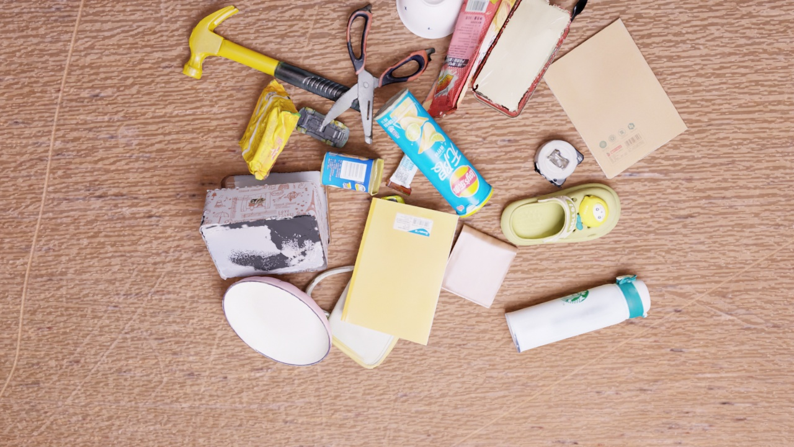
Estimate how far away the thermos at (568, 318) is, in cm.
92.2
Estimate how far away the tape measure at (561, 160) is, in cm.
91.1
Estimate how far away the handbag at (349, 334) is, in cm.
94.8
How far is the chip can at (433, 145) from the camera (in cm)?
87.8
